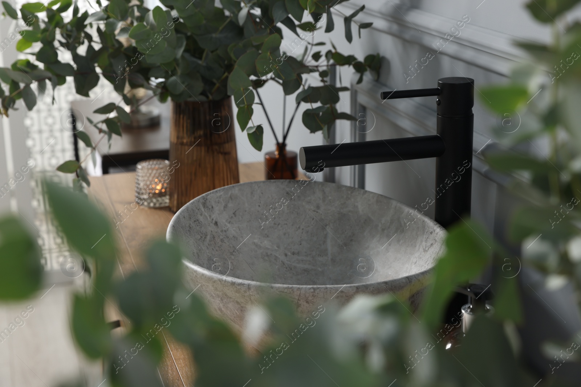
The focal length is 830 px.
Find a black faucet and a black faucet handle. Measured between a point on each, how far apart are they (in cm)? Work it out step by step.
Black faucet: pixel (421, 148), depth ~ 97.1 cm
Black faucet handle: pixel (410, 93), depth ~ 98.4 cm
Difference in the image plane ~ 6.6 cm
Depth difference = 98.4 - 97.1 = 1.3 cm
Straight-line distance = sqrt(difference in the image plane**2 + depth difference**2) = sqrt(6.6**2 + 1.3**2) = 6.7 cm
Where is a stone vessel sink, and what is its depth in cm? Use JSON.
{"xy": [301, 245], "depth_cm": 113.8}
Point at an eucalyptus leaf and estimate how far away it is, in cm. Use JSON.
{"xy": [81, 222], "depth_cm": 45.7}
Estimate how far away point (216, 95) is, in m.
1.31
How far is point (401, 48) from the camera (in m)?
1.19
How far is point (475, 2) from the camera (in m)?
1.00
